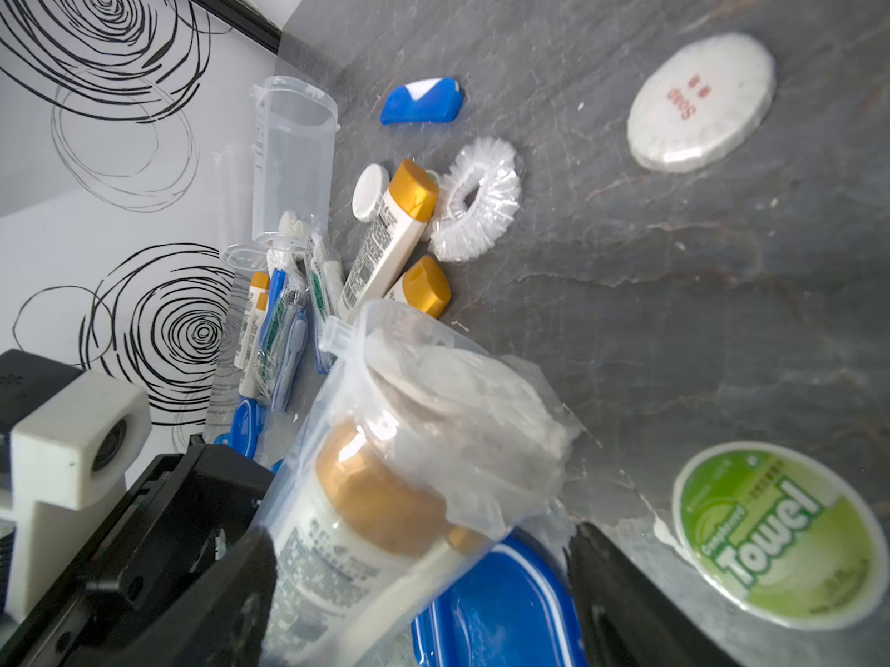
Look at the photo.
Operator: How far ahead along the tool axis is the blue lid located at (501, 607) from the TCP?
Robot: 0.041 m.
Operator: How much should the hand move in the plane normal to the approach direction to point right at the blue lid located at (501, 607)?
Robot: Right: 0.037 m / down: 0.099 m.
